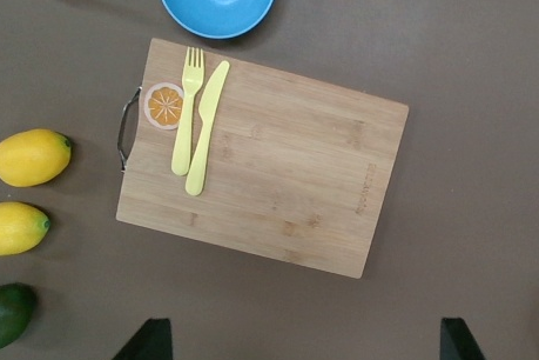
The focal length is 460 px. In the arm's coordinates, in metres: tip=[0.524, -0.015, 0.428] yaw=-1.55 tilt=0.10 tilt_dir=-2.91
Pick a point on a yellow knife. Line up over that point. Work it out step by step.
Yellow knife: at (213, 88)
Going straight down, the gripper lands at: (321, 143)
Gap right in the picture ≈ -0.132 m
Gap up in the picture ≈ 0.073 m
Picture right, in the arm's axes = (cos(yaw), sin(yaw)) = (cos(-1.55), sin(-1.55)) = (0.021, -1.000)
Picture up, in the arm's axes = (-sin(yaw), cos(yaw)) = (1.000, 0.021)
Move = gap right * picture right + gap up * picture up = -0.132 * (0.021, -1.000) + 0.073 * (1.000, 0.021) = (0.070, 0.134) m
Goal = tip + move = (0.524, -0.015) + (0.070, 0.134) = (0.594, 0.119) m
Length of the move = sqrt(0.070^2 + 0.134^2) = 0.151 m
Already lined up (within 0.02 m)? 0.151 >= 0.02, so no
